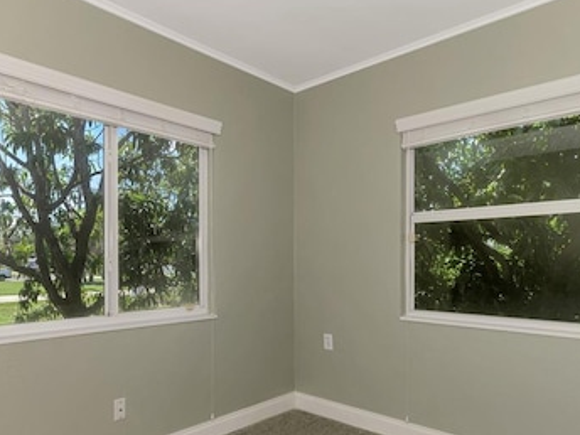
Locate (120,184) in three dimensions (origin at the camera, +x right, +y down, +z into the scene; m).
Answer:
(-0.99, -0.19, 2.56)

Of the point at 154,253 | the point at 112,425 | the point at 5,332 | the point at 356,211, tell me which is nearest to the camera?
the point at 5,332

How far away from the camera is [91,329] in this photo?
2.25 metres

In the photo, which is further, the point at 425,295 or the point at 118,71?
the point at 425,295

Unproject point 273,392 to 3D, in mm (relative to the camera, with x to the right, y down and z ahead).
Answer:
(-138, 1324, 3409)

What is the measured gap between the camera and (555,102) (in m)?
2.74

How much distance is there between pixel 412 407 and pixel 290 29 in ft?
8.09

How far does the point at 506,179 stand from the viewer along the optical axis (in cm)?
294

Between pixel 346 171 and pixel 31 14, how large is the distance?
2205 millimetres

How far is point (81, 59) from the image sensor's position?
2.30m

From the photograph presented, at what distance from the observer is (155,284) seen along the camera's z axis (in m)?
2.75

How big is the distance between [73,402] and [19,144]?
1323 millimetres

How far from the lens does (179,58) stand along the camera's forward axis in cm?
286

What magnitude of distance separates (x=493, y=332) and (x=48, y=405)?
2.46 m

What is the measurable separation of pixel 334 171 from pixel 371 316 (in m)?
1.08

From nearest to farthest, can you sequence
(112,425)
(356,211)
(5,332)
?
(5,332), (112,425), (356,211)

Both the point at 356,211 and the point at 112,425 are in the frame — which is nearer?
the point at 112,425

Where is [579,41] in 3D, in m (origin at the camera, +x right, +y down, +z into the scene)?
(1.40, -0.86, 2.67)

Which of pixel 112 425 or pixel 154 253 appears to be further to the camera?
pixel 154 253

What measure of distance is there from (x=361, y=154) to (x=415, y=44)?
73 cm

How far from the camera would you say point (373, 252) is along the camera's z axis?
3276 millimetres

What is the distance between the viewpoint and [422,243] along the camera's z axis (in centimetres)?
321

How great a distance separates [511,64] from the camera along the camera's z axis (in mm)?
2848
